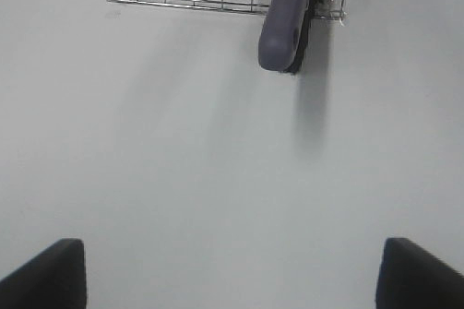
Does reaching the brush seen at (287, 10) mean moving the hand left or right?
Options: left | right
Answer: right
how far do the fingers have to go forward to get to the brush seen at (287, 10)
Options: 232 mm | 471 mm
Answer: 232 mm
